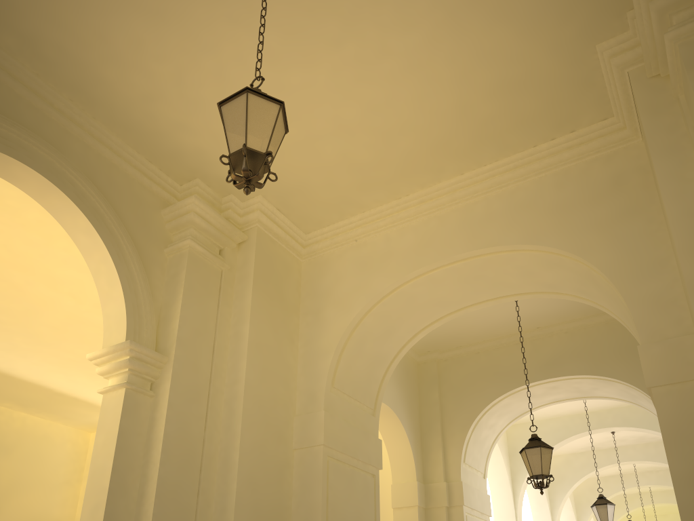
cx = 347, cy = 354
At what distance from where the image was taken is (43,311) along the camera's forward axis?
10614 millimetres

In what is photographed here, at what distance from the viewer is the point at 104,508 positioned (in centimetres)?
558

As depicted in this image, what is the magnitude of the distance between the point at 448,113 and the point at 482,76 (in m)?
0.54

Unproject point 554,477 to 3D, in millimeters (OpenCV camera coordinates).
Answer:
(6562, 3849, 18749)

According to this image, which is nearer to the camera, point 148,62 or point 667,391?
point 667,391

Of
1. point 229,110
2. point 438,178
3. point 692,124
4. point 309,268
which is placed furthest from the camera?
point 309,268

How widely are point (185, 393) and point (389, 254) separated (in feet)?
10.3

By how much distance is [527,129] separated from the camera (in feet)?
21.6

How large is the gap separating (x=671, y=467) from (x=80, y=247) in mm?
6180

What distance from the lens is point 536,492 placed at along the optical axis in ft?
60.6

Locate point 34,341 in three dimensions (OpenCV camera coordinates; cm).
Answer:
(-618, -27, 1173)

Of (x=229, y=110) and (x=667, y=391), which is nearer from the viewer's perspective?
(x=229, y=110)

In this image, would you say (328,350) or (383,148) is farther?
(328,350)

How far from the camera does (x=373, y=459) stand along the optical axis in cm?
807

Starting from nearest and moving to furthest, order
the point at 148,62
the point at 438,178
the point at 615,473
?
the point at 148,62
the point at 438,178
the point at 615,473

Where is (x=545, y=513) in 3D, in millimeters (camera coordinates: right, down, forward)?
(6137, 4905, 18375)

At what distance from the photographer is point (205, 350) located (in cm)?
685

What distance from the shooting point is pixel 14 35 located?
18.2ft

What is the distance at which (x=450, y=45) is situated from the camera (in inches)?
221

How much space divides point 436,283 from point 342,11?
339 centimetres

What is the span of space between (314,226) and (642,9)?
14.9 ft

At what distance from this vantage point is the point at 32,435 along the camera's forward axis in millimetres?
15734

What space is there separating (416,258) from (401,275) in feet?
0.91
